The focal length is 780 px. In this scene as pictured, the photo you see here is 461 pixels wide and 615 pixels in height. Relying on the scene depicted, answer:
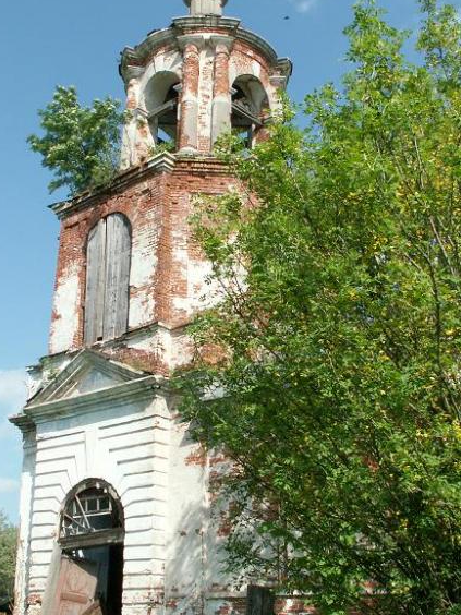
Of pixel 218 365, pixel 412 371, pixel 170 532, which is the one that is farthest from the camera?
pixel 170 532

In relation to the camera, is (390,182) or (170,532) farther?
(170,532)

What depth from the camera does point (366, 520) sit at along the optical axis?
19.1 ft

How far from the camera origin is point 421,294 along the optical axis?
534cm

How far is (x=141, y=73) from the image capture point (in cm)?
1861

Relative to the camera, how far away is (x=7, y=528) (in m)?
35.6

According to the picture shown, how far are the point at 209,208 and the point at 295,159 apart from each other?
205cm

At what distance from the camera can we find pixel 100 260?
16.9 metres

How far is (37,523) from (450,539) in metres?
11.6

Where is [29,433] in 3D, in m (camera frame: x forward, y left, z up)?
(16.98, 4.34, -2.72)

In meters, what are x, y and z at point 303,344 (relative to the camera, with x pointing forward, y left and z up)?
(5.93, -0.56, -0.28)

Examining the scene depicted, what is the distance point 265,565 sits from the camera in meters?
7.33

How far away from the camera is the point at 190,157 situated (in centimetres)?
1636

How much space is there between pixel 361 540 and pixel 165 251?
32.5 ft

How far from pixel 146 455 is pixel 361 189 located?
9066 millimetres

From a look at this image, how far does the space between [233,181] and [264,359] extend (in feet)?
31.1

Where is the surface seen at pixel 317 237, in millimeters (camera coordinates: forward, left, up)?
(6582, -741, 598)

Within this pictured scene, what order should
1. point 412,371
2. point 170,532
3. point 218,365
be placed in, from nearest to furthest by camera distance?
point 412,371 < point 218,365 < point 170,532

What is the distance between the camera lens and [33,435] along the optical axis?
1691 centimetres

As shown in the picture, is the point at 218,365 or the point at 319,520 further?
the point at 218,365

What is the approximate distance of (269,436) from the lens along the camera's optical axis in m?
6.89

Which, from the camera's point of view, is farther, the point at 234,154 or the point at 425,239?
the point at 234,154

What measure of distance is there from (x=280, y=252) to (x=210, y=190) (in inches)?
383
